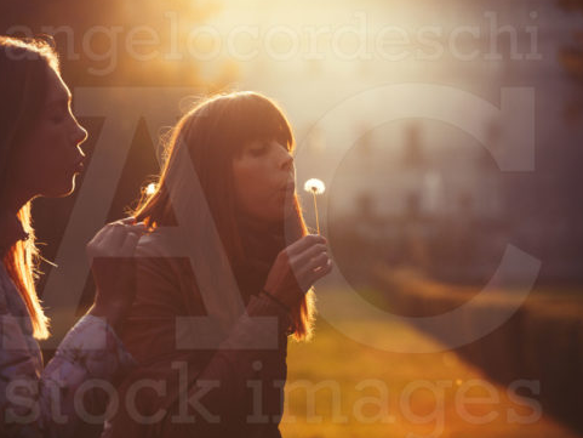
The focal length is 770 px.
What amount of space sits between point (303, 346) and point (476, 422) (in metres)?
11.4

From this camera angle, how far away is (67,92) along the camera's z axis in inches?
89.5

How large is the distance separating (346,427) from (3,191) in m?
10.1

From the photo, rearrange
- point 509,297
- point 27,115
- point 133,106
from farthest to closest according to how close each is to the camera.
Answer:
point 509,297 > point 133,106 > point 27,115

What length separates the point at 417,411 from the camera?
12.9 metres

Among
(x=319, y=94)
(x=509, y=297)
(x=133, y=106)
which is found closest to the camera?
(x=133, y=106)

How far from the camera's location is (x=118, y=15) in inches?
592

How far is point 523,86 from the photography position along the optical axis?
71989mm

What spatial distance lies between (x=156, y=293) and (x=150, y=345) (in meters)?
0.17

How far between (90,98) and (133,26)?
7.49 feet

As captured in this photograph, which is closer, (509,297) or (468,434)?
(468,434)

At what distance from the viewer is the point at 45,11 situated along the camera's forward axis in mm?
14237

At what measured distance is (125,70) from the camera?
1411 centimetres

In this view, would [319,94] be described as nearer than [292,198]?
No

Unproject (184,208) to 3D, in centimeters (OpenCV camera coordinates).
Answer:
(-37, -4, 266)

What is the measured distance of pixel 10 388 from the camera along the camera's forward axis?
1.80 m

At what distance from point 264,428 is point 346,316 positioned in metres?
31.2

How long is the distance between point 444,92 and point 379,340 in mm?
42572

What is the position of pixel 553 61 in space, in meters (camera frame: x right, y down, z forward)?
(24.71, -14.87, 73.41)

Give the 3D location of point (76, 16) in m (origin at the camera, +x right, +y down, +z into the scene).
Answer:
(-4.08, -3.85, 14.55)

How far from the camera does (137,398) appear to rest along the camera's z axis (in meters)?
2.38

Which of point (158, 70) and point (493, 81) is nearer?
point (158, 70)

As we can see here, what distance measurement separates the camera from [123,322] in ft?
6.99
